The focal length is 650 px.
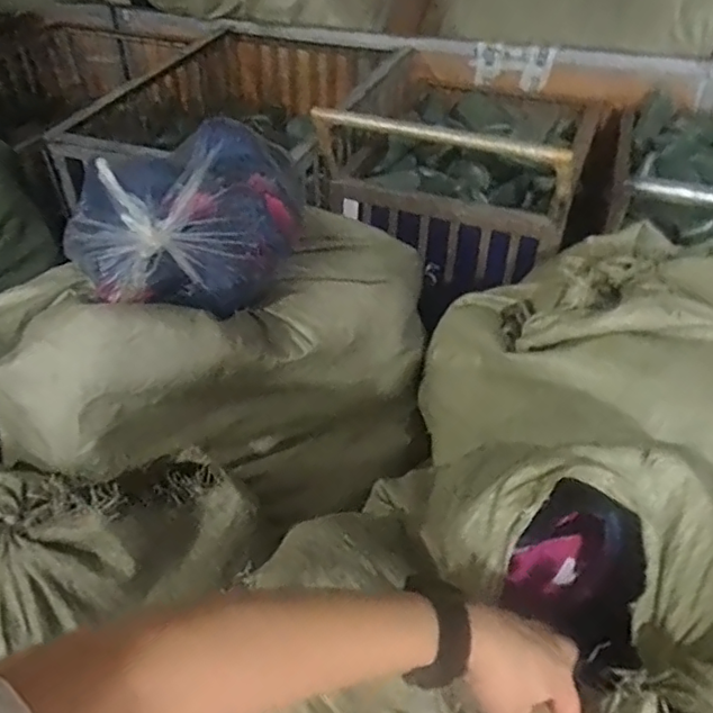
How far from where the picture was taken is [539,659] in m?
0.44

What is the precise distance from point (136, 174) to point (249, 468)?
0.49 metres

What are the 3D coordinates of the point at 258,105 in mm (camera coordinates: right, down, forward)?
(-313, -798, 2023)

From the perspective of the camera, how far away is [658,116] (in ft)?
5.16

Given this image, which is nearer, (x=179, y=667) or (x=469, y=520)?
(x=179, y=667)

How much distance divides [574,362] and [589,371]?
0.079 ft

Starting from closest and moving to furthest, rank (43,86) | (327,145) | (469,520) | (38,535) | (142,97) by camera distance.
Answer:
(469,520), (38,535), (327,145), (142,97), (43,86)

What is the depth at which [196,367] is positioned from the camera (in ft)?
3.09

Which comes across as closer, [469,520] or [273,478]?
[469,520]

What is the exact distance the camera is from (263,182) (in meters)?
1.01

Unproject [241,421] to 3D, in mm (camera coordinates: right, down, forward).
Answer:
(-185, 102, 1037)

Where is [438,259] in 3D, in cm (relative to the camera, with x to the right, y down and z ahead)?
(17.7, -21.5, 143.4)

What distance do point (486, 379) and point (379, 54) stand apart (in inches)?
49.85

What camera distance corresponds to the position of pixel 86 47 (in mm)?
2346

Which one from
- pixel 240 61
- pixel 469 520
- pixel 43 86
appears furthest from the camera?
pixel 43 86

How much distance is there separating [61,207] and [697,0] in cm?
162.5

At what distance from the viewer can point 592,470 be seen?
559 mm

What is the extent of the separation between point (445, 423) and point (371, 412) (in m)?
0.14

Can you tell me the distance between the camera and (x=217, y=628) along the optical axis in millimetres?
344

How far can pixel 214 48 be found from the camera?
1872 mm

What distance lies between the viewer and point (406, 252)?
4.561 feet

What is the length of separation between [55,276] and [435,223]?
30.28 inches

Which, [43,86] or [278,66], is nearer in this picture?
[278,66]
